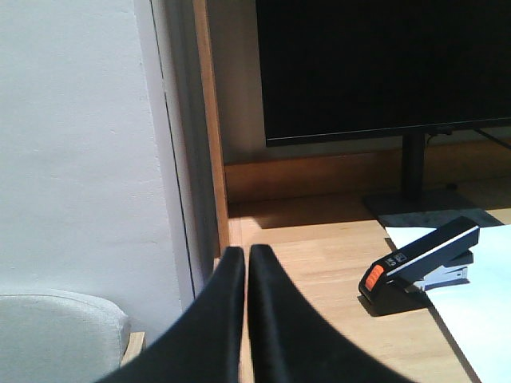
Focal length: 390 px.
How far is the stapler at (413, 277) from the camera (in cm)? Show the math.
True size ≈ 13.0 cm
Opposite edges: (368, 301), (469, 248)
Size in the image = √((469 - 368)² + (301 - 248)²) = 114 px
Distance = focal length × true size / size in the image = 390 × 13.0 / 114 = 44.5 cm
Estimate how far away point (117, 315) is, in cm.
54.3
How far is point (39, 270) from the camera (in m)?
0.564
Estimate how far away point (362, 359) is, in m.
0.064
